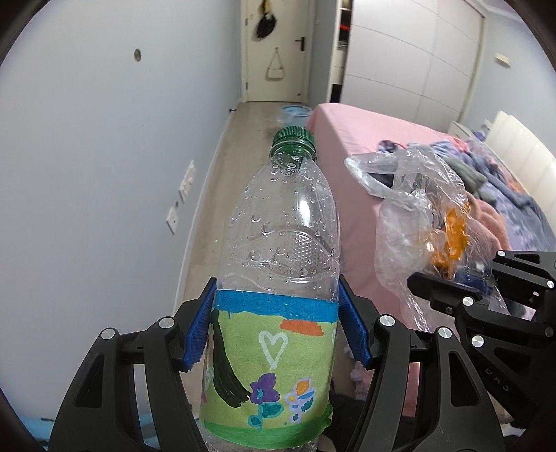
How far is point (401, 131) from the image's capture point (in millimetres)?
1210

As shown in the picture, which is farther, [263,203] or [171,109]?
[171,109]

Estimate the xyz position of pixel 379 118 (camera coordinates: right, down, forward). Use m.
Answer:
(0.763, -0.805, 1.317)

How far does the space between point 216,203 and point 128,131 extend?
89.4cm

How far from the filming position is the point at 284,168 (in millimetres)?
125

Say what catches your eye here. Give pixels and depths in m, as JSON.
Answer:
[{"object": "bottle", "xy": [280, 277], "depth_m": 0.090}]

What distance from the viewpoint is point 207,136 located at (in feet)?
4.425

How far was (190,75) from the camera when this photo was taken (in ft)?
2.828

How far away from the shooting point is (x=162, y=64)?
566 millimetres

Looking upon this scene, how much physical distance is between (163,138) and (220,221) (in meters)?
0.644

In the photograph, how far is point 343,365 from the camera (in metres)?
0.768

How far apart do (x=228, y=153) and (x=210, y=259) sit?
1.016 m

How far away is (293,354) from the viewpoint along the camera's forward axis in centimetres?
7.4

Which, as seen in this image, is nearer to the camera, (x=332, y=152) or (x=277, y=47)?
(x=332, y=152)

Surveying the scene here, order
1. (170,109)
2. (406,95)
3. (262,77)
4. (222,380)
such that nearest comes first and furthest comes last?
(222,380), (170,109), (406,95), (262,77)

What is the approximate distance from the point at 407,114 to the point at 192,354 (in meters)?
2.632

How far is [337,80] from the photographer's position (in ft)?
5.393

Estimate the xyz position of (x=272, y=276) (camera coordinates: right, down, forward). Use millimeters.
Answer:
(-1, 21, 91)
